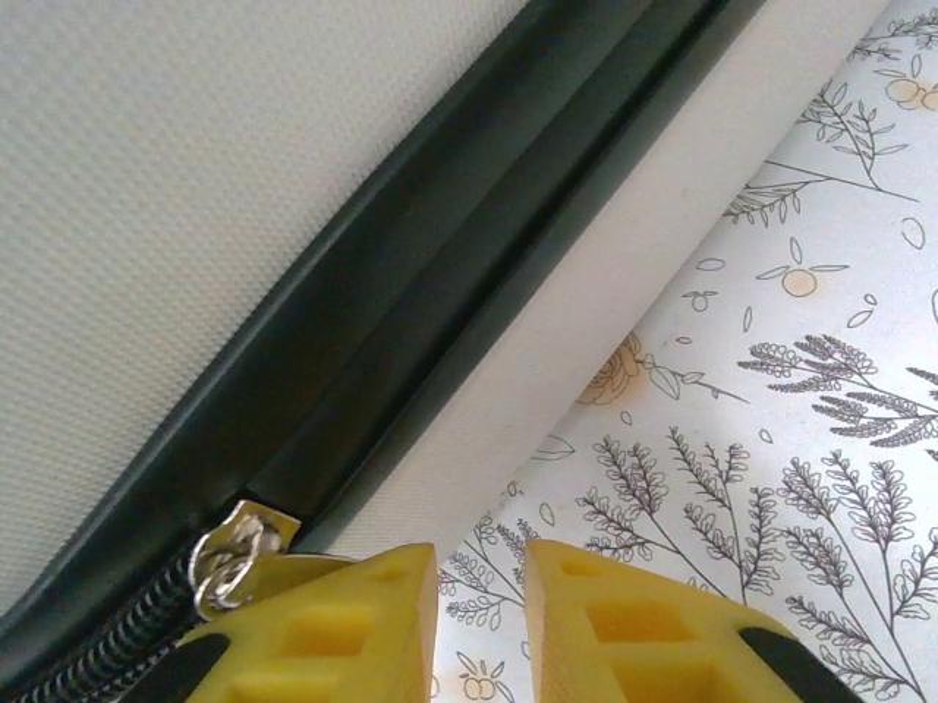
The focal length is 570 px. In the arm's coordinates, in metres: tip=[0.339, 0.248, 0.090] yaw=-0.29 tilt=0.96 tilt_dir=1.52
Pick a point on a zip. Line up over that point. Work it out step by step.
Zip: pixel (207, 582)
Spot straight below the gripper: (567, 599)
Error right in the picture ≈ -0.024 m
Error up in the picture ≈ -0.004 m
Picture right, in the arm's axes = (cos(yaw), sin(yaw)) = (cos(-0.29), sin(-0.29)) = (0.958, -0.286)
Picture up, in the arm's axes = (-sin(yaw), cos(yaw)) = (0.286, 0.958)
Move = error right × picture right + error up × picture up = -0.024 × (0.958, -0.286) + (-0.004) × (0.286, 0.958) = (-0.024, 0.003) m
New position = tip + move = (0.339, 0.248) + (-0.024, 0.003) = (0.315, 0.251) m
Length of the move = √((-0.024)² + 0.003²) = 0.024 m
Lined up already (within 0.02 m)? 0.024 ≥ 0.02, so no
